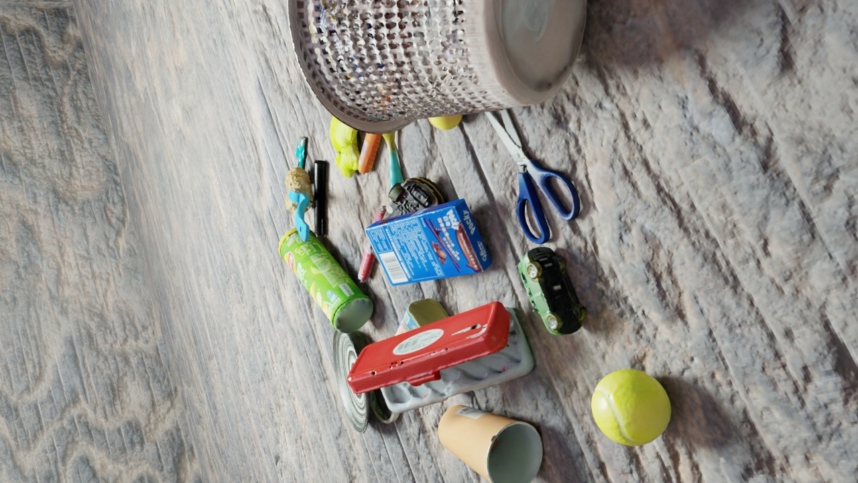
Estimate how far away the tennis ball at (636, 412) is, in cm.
54.0
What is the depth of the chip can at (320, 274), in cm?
101.4
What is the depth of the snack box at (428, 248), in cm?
74.5
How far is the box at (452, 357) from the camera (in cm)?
70.9
